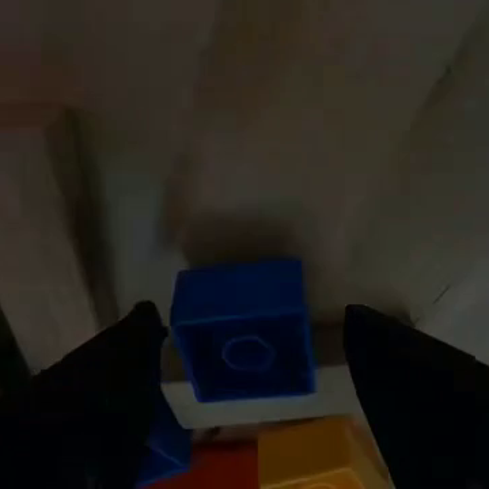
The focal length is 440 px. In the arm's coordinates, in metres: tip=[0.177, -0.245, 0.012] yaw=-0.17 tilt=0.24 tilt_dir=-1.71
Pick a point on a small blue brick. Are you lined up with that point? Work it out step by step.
Small blue brick: at (239, 338)
Spot straight below the gripper: (258, 324)
Gap right in the image: about -0.005 m
Gap up in the image: about -0.002 m
Image right, in the arm's axes = (cos(yaw), sin(yaw)) = (cos(-0.17), sin(-0.17)) = (0.986, -0.169)
Image up, in the arm's axes = (-sin(yaw), cos(yaw)) = (0.169, 0.986)
Move = gap right * image right + gap up * image up = -0.005 * (0.986, -0.169) + (-0.002) * (0.169, 0.986) = (-0.005, -0.001) m
Target = tip + move = (0.177, -0.245) + (-0.005, -0.001) = (0.172, -0.246) m
Distance to move = sqrt((-0.005)^2 + (-0.001)^2) = 0.005 m
Lined up (within 0.02 m)? 0.005 < 0.02, so yes
